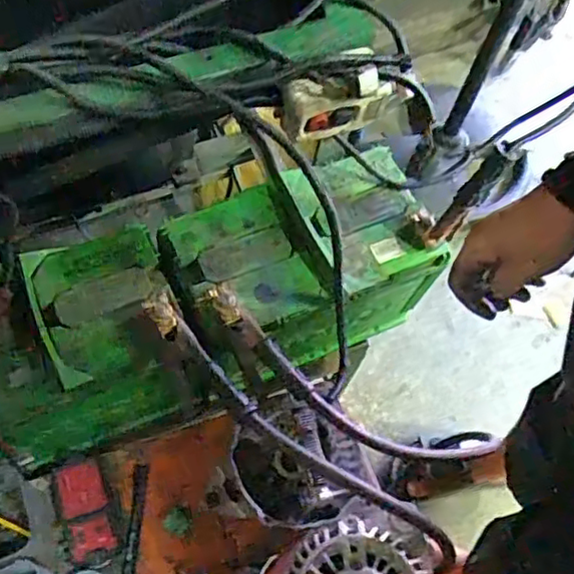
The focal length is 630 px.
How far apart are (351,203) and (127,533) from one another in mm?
444

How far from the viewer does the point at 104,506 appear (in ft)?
2.19

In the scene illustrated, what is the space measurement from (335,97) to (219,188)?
79.4 centimetres

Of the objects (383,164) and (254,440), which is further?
(383,164)

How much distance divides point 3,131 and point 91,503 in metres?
0.40

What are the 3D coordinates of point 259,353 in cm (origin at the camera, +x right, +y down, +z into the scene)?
(-3.0, 6.8, 64.7)

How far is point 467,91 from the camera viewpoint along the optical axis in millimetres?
1391

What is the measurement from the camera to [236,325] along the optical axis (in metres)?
0.65

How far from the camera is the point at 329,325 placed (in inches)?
30.44

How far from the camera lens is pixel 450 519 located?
1.16 meters

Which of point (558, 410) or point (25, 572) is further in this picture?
point (558, 410)

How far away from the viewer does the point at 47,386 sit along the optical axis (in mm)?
604

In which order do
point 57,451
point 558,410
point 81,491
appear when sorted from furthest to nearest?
point 558,410 > point 57,451 > point 81,491

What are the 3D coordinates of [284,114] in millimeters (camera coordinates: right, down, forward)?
(-5, -164, 614)

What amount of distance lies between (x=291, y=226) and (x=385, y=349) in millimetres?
661

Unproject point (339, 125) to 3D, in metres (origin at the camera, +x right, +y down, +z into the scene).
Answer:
(0.049, -0.161, 0.650)

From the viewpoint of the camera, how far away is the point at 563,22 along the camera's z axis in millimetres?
1649

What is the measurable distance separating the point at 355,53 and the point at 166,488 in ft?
1.63

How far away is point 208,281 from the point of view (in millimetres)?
679

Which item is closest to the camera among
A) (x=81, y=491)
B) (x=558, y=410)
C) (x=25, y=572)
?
(x=25, y=572)

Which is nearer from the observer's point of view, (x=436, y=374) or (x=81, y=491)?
(x=81, y=491)

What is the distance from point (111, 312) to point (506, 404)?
2.954 feet

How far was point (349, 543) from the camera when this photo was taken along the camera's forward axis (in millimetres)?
577
